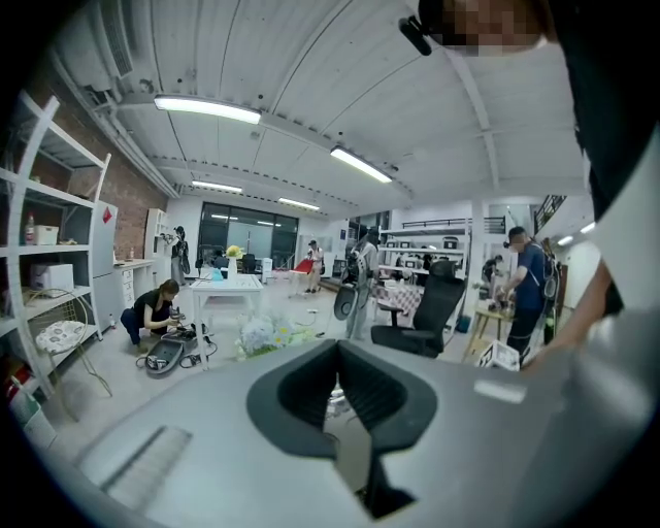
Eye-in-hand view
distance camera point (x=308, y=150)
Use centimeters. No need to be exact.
233 centimeters
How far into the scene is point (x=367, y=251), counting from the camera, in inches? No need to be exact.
72 inches
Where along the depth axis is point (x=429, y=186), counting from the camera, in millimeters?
2995 millimeters
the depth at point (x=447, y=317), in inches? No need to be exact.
39 inches
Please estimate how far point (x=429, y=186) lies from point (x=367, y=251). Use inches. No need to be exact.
105 inches
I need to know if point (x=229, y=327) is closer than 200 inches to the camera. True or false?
True
